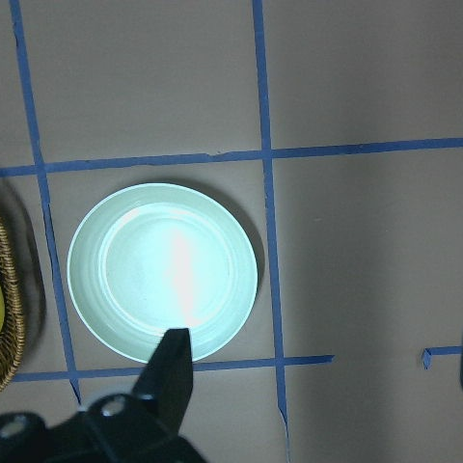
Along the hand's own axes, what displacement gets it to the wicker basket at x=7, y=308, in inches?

left: 12.7 in, then down: 4.3 in, then forward: 11.6 in

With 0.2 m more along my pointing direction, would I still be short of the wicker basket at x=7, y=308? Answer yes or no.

yes

